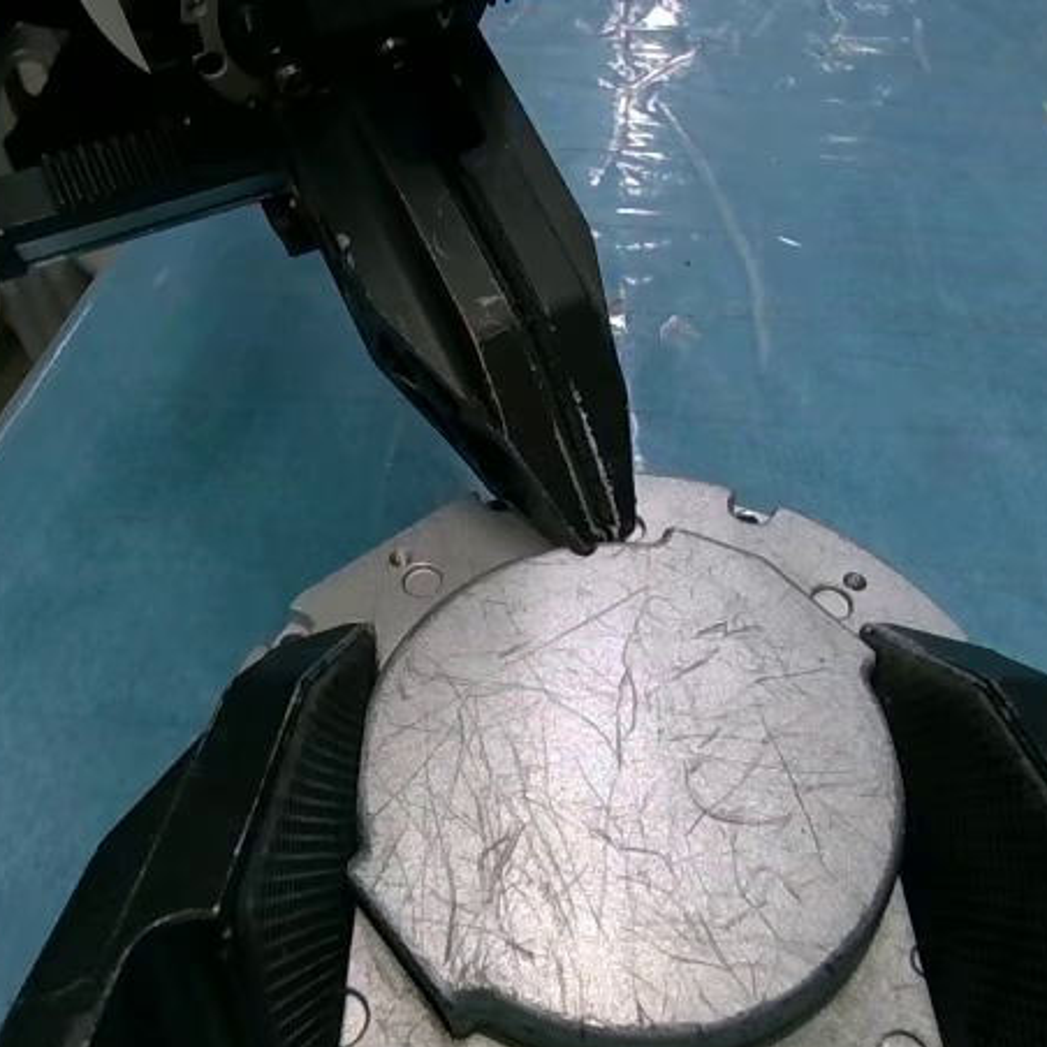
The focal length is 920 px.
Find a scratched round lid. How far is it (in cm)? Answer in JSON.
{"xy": [628, 786], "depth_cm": 8.4}
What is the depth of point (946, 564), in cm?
17.0
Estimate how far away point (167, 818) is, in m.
0.068
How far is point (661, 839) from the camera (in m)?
0.080
